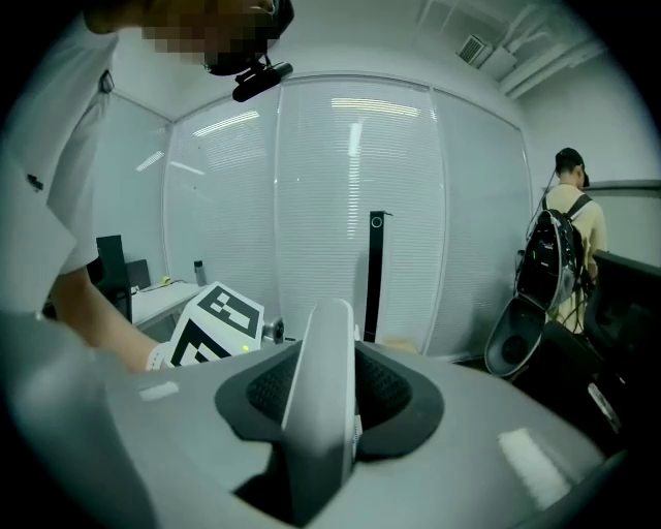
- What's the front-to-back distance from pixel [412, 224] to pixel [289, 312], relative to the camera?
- Around 6.2 inches deeper.
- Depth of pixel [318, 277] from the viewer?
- 40.5 inches or so.
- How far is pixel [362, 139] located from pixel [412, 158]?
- Around 14.0 inches.
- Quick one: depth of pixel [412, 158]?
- 33.4 inches or so.
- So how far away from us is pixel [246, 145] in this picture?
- The camera is 32.2 inches from pixel [246, 145].
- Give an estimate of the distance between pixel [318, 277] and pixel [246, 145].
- Somewhere around 40.4 inches.
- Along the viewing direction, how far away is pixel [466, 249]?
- 36.9 inches from the camera.
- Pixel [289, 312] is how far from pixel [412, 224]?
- I'd say 40.9 inches.
